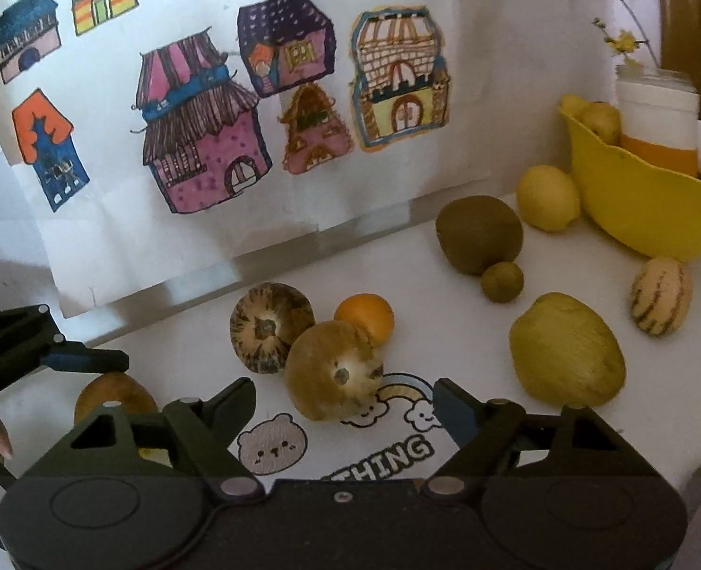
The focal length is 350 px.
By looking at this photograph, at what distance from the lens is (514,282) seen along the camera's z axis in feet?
0.720

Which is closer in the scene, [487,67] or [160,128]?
[160,128]

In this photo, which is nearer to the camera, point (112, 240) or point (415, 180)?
point (112, 240)

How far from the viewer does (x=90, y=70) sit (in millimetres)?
134

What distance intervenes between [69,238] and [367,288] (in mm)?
224

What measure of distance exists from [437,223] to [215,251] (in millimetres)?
162

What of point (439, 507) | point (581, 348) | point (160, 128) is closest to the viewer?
point (439, 507)

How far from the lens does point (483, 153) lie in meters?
0.289

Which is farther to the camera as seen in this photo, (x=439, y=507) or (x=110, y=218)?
(x=110, y=218)

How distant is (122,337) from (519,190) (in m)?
0.367

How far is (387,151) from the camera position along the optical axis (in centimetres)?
25.0

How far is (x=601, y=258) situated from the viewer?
248 mm

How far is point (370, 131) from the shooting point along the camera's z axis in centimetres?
23.5

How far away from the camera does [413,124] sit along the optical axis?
0.800 ft

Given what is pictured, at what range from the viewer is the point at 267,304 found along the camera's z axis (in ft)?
0.638

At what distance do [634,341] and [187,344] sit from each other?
32.4 centimetres

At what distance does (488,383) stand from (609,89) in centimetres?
38.9

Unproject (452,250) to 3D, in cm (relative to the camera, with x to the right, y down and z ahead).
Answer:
(7.3, -2.5, 24.4)

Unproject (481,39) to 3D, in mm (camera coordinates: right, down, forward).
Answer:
(107, -200, 220)

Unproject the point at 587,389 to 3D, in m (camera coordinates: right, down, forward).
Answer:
(0.117, 0.050, 0.139)

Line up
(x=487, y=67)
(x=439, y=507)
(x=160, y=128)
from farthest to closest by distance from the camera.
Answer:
(x=487, y=67), (x=160, y=128), (x=439, y=507)

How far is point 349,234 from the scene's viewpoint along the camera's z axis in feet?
0.931

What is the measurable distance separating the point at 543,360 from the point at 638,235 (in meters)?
0.176
